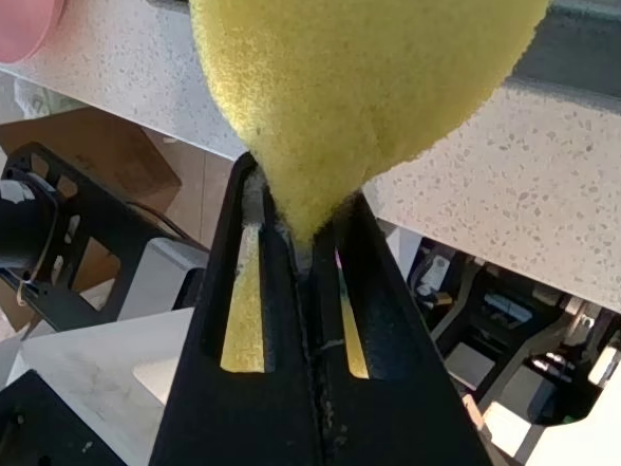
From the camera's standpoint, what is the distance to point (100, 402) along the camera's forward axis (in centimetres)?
33.5

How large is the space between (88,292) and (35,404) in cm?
36.2

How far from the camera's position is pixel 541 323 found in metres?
1.088

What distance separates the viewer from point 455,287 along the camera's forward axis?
116.0 cm

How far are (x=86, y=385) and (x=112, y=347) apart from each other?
46 mm

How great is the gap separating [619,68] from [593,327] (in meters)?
0.811

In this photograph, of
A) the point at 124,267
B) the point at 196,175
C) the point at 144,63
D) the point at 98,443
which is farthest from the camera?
the point at 196,175

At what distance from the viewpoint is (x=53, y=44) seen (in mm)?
585

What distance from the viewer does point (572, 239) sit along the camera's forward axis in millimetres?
373

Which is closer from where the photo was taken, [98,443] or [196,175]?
[98,443]

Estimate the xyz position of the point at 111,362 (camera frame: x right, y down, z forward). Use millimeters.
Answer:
(-112, 72, 372)

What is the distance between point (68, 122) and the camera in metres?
1.688

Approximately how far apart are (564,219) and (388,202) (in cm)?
10.4

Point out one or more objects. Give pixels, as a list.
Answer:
- sponge (350, 26)

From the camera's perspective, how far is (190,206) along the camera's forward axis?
183.7cm

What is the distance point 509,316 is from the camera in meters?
1.097

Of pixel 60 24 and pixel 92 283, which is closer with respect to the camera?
pixel 60 24

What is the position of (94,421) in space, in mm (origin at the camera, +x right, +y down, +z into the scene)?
(-104, 90, 319)
